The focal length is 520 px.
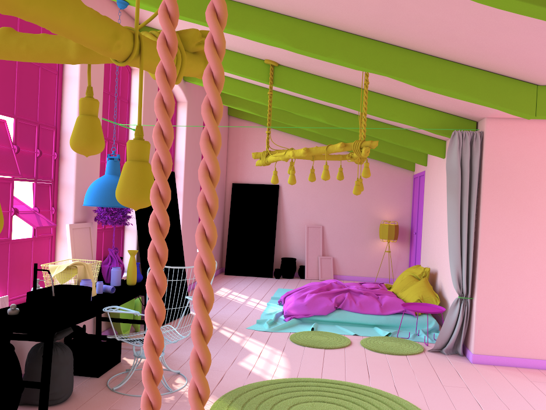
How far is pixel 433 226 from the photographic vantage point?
30.1ft

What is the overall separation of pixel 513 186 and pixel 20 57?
5826 millimetres

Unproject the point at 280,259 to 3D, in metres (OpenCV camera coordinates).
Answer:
(0.18, 1.33, 12.52)

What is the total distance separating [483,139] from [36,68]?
501cm

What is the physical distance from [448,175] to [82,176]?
14.1 feet

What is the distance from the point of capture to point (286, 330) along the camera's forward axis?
7264 mm

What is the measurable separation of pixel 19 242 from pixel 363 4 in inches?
150

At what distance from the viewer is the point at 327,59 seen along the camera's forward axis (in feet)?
15.5

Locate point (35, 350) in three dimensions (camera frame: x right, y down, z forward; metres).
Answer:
(-2.02, 1.24, 4.40)

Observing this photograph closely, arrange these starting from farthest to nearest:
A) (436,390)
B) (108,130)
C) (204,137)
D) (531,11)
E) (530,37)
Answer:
(108,130)
(436,390)
(530,37)
(531,11)
(204,137)

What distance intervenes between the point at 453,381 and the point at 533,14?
4054mm

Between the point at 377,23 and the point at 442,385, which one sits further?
the point at 442,385

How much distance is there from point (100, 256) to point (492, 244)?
16.0 ft

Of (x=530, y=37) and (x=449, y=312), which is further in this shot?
(x=449, y=312)

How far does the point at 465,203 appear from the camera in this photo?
20.4ft

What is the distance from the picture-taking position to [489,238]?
241 inches

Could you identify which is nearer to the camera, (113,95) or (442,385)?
(442,385)

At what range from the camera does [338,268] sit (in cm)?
1234

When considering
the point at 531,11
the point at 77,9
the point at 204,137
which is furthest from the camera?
the point at 531,11

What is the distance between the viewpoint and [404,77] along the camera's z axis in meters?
4.59

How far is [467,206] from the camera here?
620 centimetres

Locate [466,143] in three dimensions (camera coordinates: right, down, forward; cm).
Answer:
(233, -74, 621)

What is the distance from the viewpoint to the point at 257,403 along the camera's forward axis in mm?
4509
